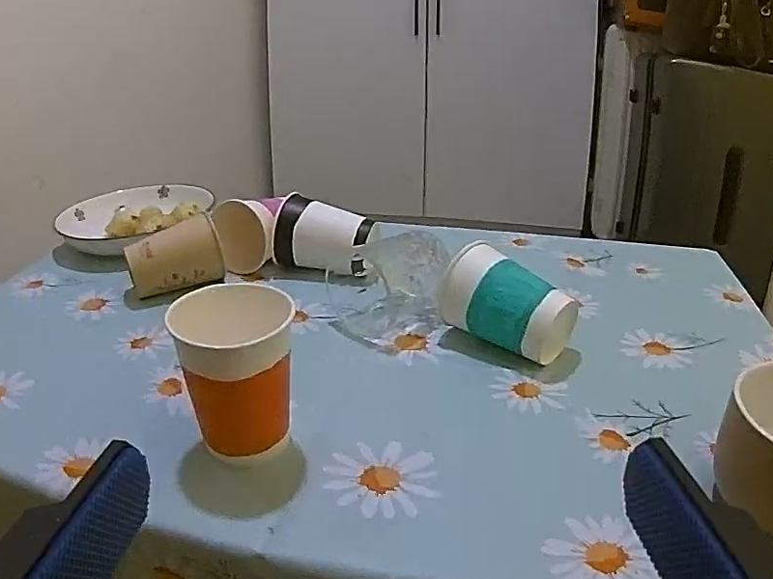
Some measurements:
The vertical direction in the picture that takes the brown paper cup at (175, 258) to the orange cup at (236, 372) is down.
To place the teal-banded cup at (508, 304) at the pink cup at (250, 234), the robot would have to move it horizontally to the left in the image.
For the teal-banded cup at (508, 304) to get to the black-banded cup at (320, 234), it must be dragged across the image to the left.
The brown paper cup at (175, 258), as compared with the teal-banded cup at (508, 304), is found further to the left in the image.
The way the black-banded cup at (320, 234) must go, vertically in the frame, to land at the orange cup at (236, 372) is down.
